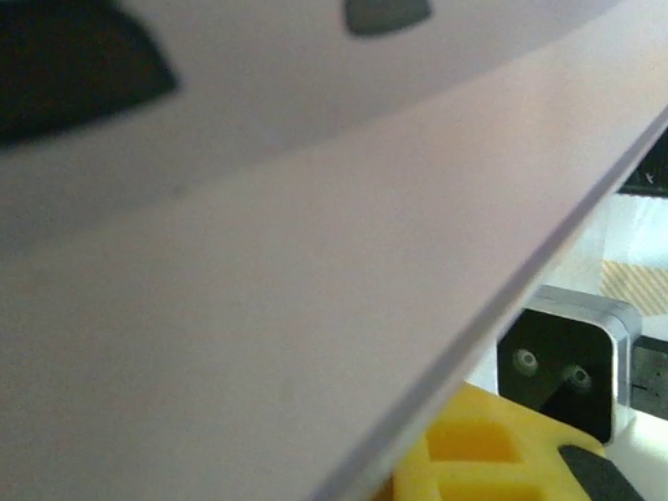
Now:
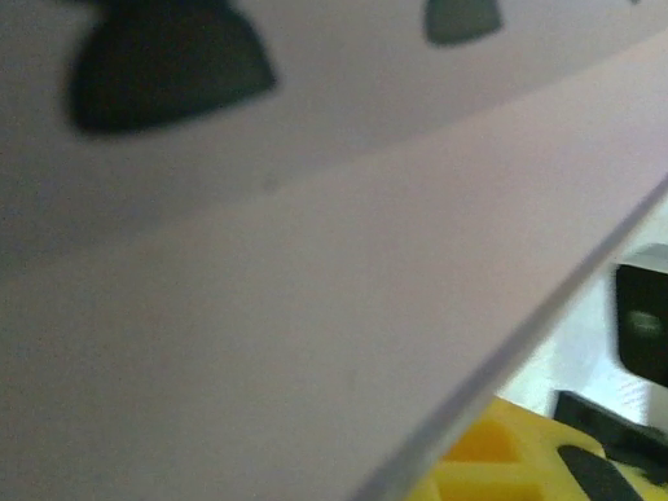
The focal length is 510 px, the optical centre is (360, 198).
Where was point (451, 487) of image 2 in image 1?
on the gripper
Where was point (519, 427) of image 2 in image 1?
on the gripper
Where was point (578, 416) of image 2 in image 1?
hidden
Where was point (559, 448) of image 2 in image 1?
on the gripper
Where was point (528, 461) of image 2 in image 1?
on the gripper
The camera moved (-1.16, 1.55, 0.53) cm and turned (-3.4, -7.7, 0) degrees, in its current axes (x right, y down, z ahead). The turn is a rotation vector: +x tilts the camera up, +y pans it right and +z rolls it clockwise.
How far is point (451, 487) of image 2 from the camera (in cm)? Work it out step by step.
Same point in image 1: it moves with the camera, so can't triangulate
Estimated depth ≈ 5.8 cm
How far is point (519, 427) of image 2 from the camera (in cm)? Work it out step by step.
Same point in image 1: it moves with the camera, so can't triangulate
Estimated depth ≈ 6.7 cm
